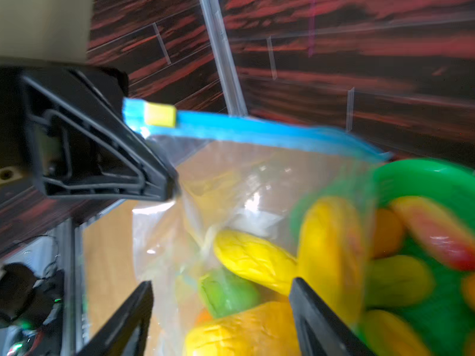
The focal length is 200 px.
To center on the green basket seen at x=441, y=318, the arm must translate right.
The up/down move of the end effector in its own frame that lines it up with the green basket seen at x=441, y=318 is 17.9 cm down.
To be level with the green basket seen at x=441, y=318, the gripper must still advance 9.3 cm.
